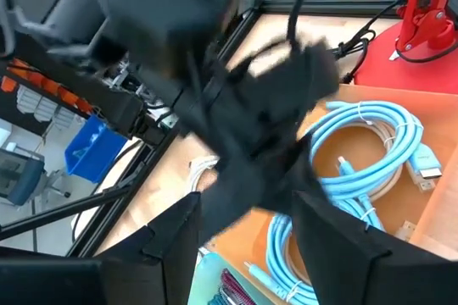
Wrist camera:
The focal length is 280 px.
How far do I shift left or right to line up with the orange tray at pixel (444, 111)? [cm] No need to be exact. 21 to the right
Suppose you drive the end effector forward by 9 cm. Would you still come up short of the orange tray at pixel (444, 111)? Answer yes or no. Yes.
